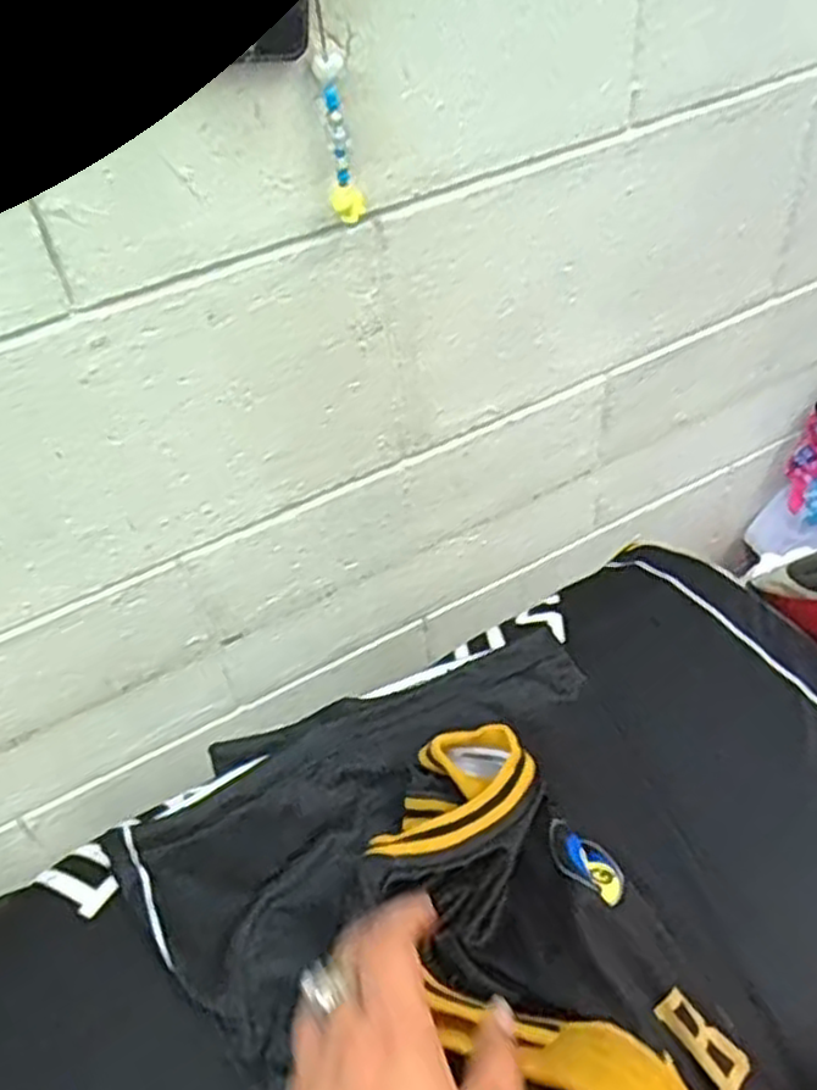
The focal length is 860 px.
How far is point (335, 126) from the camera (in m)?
0.505
